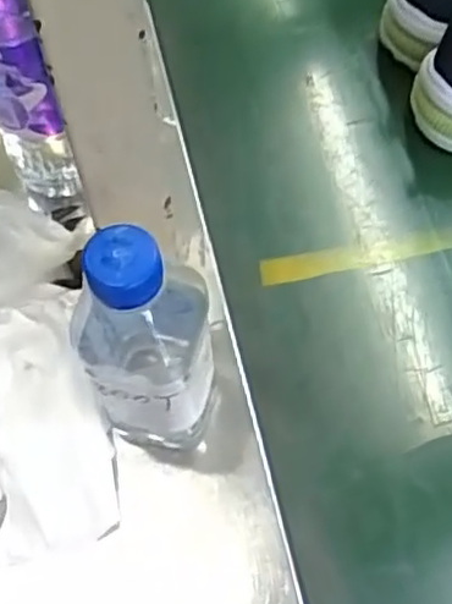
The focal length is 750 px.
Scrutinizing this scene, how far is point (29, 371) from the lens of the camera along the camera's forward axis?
42.9 cm

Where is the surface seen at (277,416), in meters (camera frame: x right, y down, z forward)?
(0.033, 0.072, 0.468)

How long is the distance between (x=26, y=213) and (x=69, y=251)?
3.1 centimetres

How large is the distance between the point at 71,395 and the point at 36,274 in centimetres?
7.5

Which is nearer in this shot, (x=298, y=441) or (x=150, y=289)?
(x=150, y=289)

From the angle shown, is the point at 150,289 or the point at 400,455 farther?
the point at 400,455

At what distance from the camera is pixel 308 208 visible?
538mm

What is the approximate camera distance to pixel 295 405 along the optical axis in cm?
47.2

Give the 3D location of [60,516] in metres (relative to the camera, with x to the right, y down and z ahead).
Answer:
(-0.092, 0.119, 0.412)

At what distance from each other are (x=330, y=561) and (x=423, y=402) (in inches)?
4.62

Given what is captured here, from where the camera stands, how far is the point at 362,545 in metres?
0.43

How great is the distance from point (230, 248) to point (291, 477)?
0.594ft

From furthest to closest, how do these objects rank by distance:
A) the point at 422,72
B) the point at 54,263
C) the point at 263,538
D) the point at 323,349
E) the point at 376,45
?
the point at 376,45 → the point at 422,72 → the point at 323,349 → the point at 54,263 → the point at 263,538

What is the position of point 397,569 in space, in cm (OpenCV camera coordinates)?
(9.9, 15.4, 42.0)

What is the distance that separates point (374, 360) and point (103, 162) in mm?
226

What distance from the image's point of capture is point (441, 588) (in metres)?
0.41

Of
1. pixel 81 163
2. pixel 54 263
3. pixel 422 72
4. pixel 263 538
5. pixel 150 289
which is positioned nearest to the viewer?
pixel 150 289

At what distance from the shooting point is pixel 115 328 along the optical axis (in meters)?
0.41

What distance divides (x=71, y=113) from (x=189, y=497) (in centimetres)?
21.5

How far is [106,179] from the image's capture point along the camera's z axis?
360mm

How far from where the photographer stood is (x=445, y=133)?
1.799 ft

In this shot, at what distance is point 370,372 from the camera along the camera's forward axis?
0.48 m

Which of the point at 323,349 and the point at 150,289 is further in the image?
the point at 323,349
